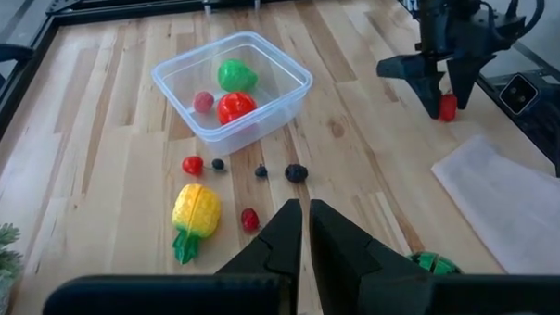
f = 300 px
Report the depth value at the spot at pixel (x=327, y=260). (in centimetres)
7.9 centimetres.

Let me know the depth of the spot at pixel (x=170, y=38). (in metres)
0.592 metres.

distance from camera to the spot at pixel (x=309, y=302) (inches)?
11.3 inches.

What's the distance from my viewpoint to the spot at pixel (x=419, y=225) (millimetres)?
332 millimetres.

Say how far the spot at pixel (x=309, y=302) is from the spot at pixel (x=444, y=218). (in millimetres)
182 millimetres.

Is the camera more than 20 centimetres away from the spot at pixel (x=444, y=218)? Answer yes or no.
Yes.

